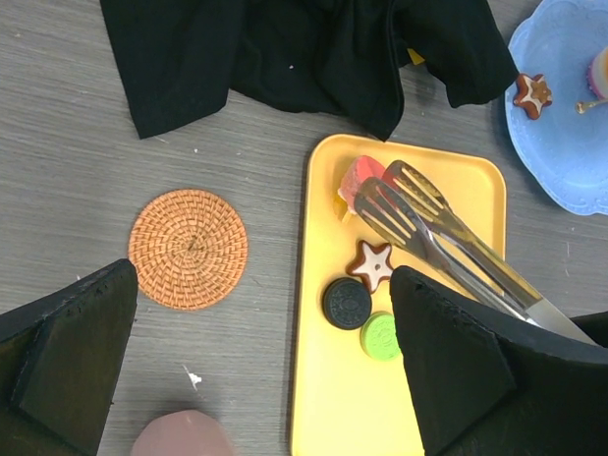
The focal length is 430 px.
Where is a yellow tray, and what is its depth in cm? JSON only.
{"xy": [353, 417], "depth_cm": 38.1}
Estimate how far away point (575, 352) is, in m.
0.070
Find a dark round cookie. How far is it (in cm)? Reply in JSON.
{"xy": [347, 299], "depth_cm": 37.3}
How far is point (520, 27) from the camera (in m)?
0.442
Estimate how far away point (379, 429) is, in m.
0.388
